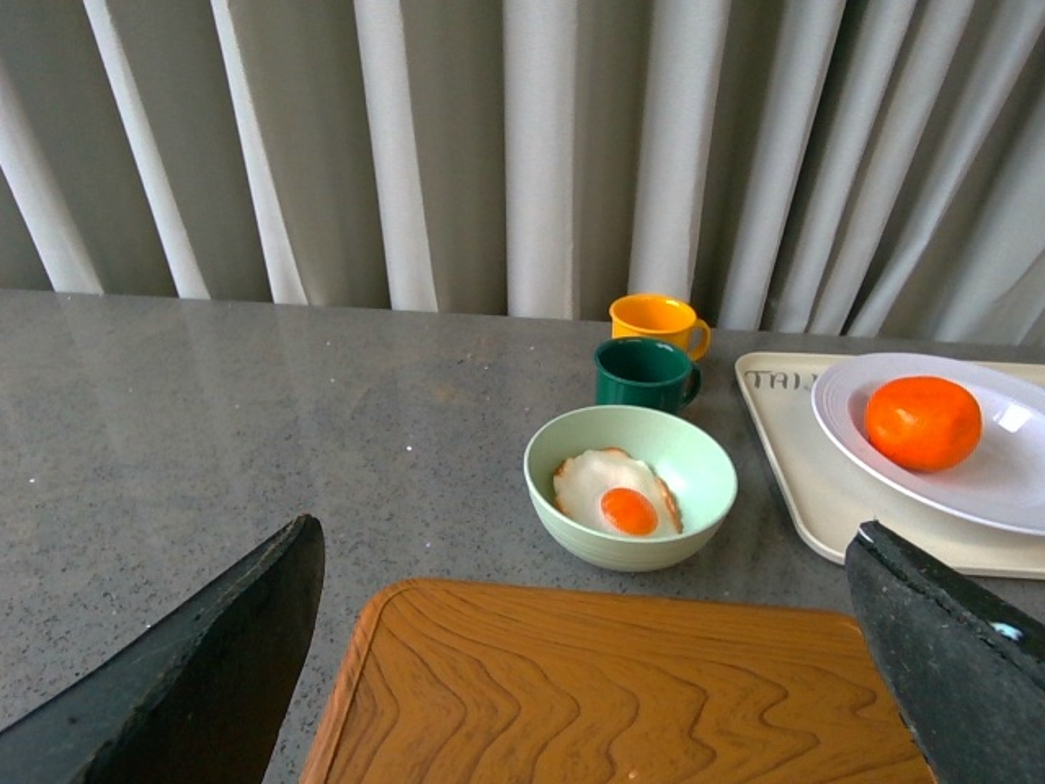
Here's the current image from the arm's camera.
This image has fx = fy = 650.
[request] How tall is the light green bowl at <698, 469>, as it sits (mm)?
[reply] 54mm
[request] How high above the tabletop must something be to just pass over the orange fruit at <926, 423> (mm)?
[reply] 64mm
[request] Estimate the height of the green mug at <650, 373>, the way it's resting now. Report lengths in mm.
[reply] 68mm
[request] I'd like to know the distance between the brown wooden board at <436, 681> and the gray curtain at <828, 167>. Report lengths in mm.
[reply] 541mm
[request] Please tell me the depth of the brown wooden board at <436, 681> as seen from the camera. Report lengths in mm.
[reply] 322mm
